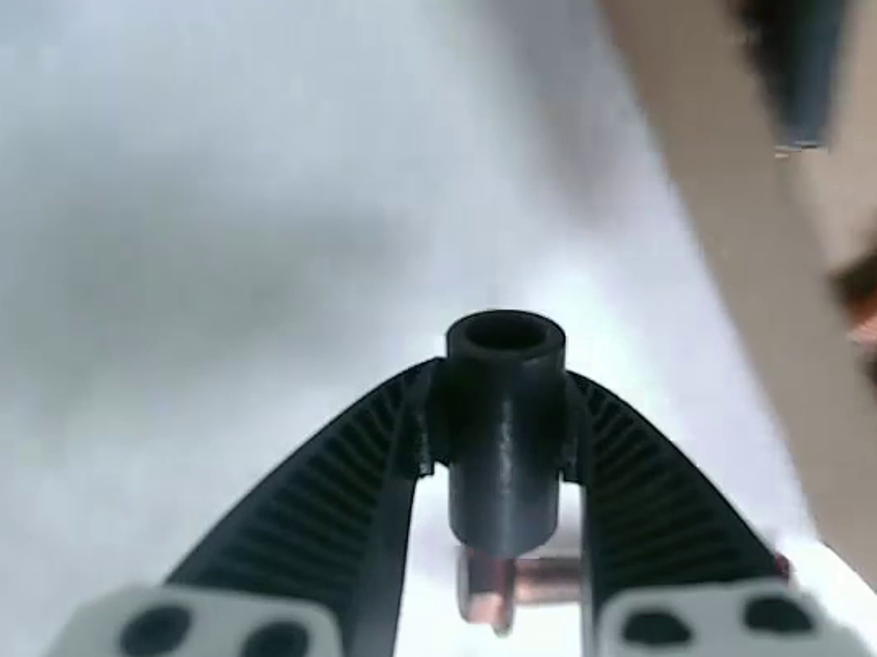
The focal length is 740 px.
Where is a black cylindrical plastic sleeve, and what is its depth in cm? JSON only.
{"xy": [504, 398], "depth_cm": 12.1}
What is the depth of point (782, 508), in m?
0.183
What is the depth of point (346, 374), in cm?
15.8
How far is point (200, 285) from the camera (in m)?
0.149
